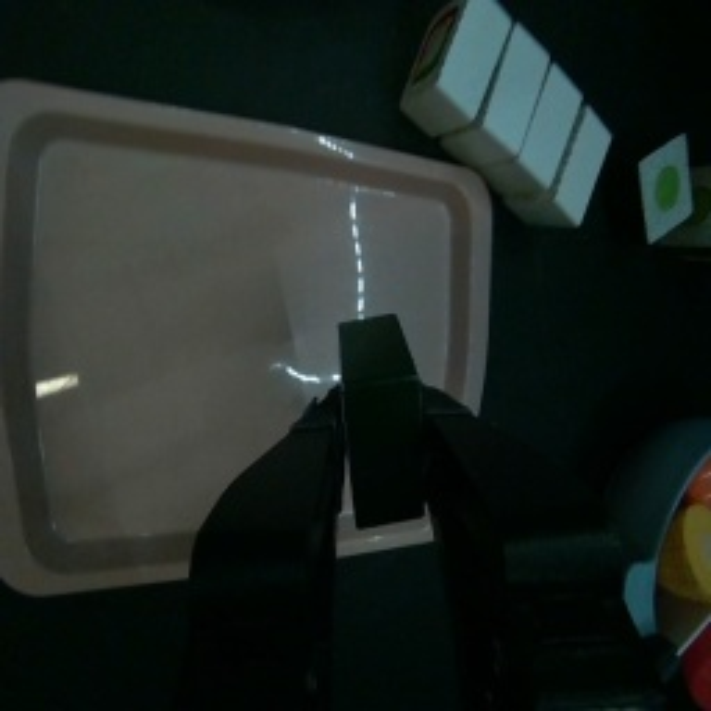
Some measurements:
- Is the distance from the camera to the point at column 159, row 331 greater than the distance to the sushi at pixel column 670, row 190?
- no
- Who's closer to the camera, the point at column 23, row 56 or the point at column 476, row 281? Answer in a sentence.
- The point at column 23, row 56 is the nearer one.
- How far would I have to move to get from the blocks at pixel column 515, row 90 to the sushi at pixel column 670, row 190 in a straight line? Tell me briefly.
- approx 12.5 centimetres
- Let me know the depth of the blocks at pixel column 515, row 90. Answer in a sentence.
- It's 18.2 centimetres away.
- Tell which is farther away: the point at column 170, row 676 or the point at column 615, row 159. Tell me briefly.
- the point at column 615, row 159
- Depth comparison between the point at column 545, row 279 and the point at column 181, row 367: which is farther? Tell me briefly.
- Looks like the point at column 545, row 279.
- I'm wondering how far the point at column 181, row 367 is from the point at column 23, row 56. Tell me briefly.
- 10.0 centimetres or so.
